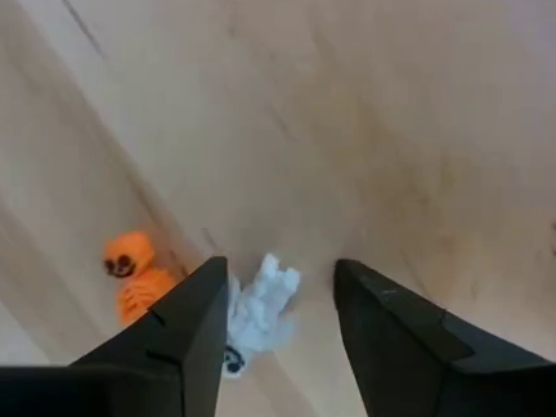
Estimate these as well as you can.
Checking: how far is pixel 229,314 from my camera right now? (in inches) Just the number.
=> 4.2
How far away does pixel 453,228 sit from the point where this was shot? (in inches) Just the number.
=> 4.0
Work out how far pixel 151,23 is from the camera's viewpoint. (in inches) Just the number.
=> 4.0
